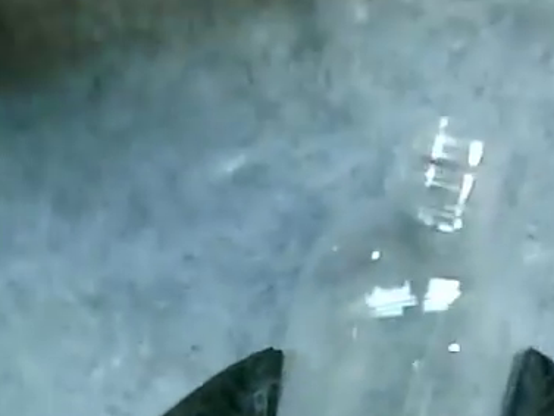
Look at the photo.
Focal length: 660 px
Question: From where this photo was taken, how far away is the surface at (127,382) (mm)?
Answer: The camera is 145 mm from the surface at (127,382).

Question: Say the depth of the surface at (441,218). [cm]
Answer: It's roughly 12.2 cm from the lens.

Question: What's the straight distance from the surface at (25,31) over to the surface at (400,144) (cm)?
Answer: That's roughly 6.8 cm.

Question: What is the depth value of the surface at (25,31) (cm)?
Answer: About 12.3 cm.

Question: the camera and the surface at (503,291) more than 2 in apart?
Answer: yes

